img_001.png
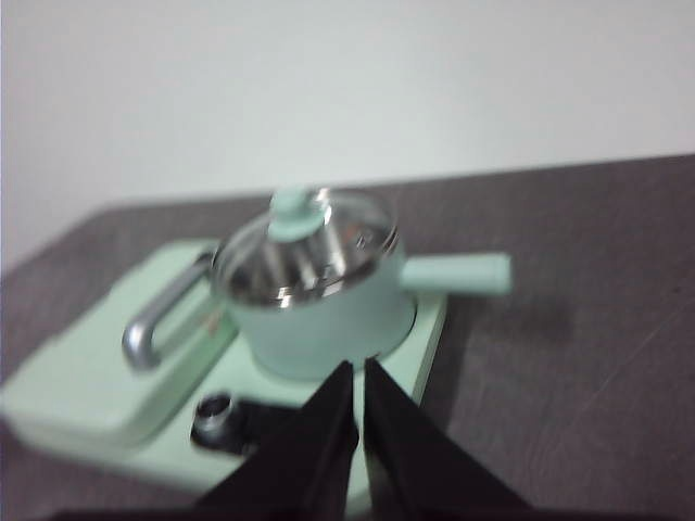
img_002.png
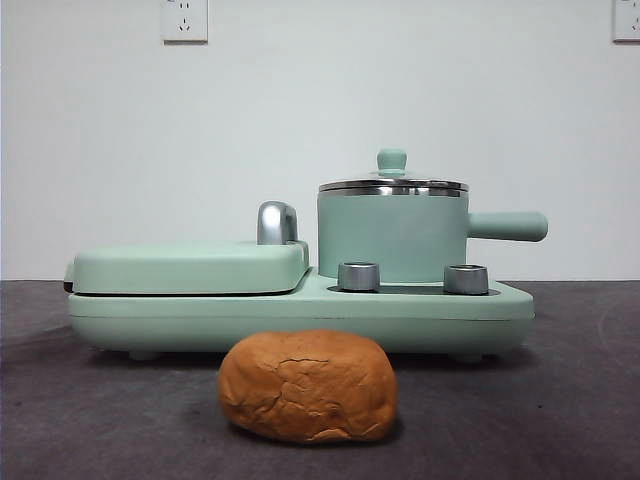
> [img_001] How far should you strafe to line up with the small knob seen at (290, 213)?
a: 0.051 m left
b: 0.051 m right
a
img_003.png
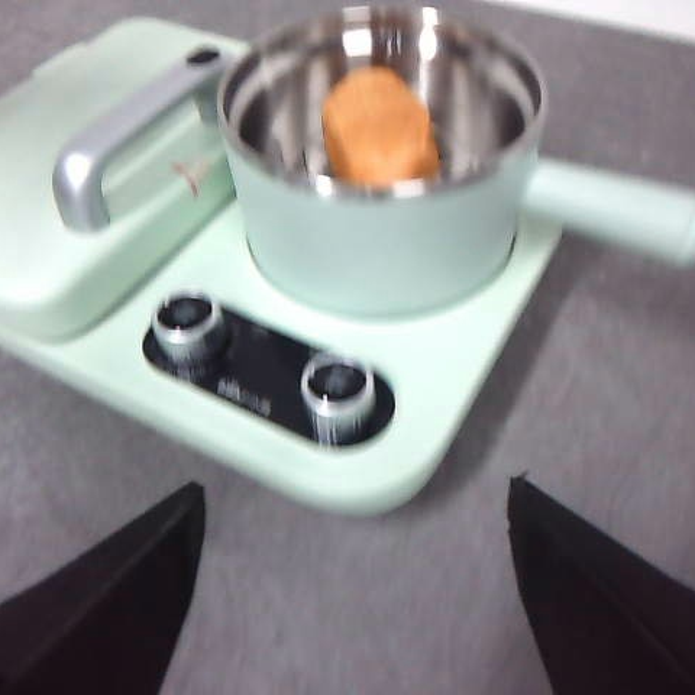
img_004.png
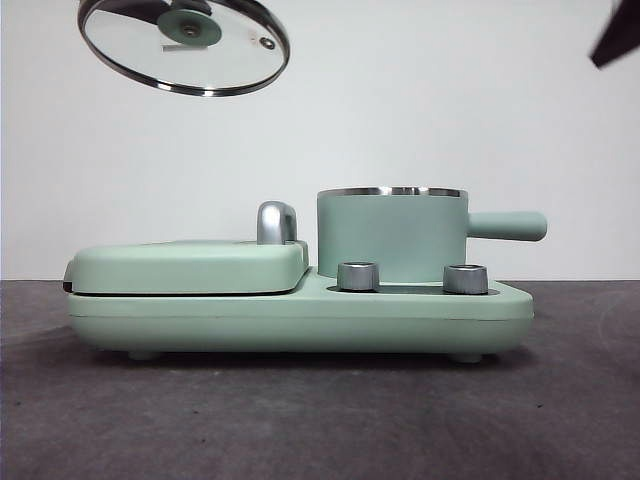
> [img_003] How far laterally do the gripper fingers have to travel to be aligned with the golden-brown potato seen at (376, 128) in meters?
0.011 m right
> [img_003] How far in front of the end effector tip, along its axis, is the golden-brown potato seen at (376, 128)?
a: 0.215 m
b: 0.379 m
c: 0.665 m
a
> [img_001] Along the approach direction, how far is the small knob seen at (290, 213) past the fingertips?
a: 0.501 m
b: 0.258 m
b
